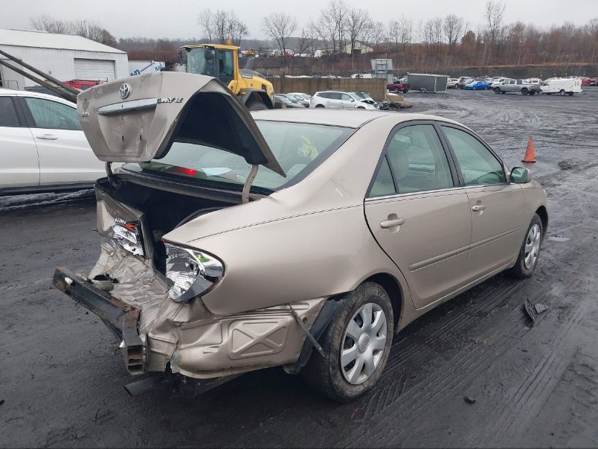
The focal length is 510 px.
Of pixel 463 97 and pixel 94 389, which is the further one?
pixel 463 97

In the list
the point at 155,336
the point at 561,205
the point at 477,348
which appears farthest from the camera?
the point at 561,205

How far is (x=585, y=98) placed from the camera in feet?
155

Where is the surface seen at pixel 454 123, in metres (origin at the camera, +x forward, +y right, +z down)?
(4.11, 1.26, -0.81)

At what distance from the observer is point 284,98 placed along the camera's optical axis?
32.6 metres

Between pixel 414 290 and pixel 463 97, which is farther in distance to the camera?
pixel 463 97

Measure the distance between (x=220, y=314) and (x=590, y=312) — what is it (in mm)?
3439

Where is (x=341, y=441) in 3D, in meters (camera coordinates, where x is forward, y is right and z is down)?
(2.66, 0.22, 1.13)

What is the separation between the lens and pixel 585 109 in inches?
1351

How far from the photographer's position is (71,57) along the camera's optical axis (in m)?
44.1

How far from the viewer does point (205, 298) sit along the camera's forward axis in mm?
2345

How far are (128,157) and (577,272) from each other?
15.2 feet

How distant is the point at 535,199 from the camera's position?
4.82m

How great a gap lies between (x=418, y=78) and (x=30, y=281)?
61227 millimetres

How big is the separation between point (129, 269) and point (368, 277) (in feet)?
4.86

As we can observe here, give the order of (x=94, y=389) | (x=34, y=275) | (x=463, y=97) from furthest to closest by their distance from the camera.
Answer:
(x=463, y=97), (x=34, y=275), (x=94, y=389)

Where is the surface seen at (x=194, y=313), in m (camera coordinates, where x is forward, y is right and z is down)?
(2.39, -0.49, 0.42)

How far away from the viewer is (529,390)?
125 inches

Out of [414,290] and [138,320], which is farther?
[414,290]

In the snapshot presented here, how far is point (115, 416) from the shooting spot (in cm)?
282

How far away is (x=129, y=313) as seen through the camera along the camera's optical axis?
260 centimetres

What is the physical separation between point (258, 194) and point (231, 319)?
2.28 ft

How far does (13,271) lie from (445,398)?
4.15 metres
